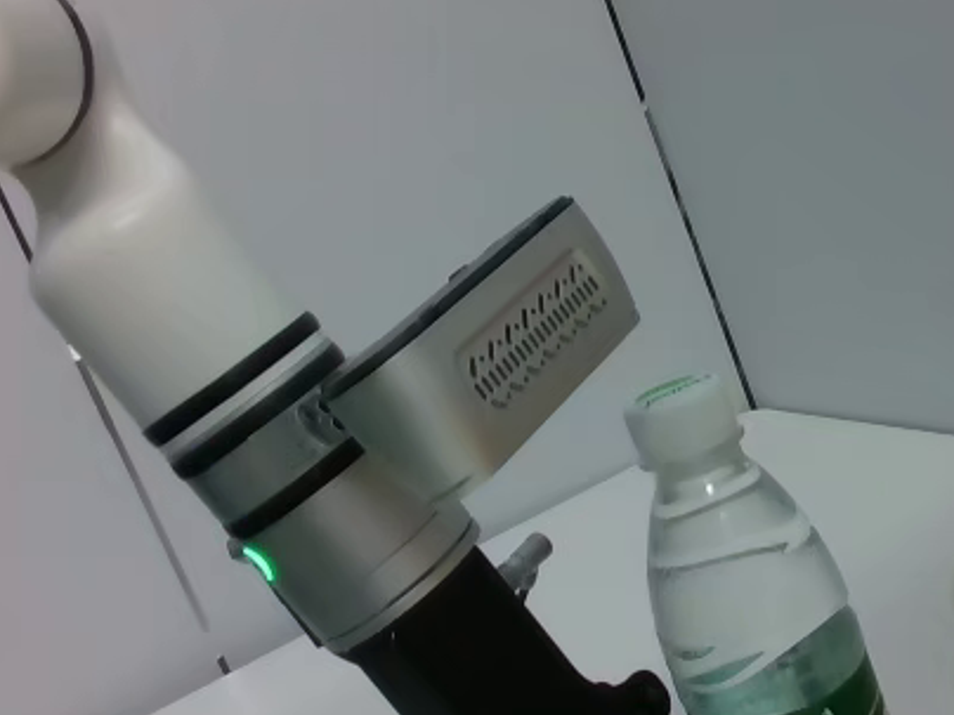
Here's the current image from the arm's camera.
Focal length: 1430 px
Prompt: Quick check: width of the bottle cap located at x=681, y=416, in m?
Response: About 0.032 metres across.

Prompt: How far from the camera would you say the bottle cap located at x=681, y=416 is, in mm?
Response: It's roughly 416 millimetres from the lens.

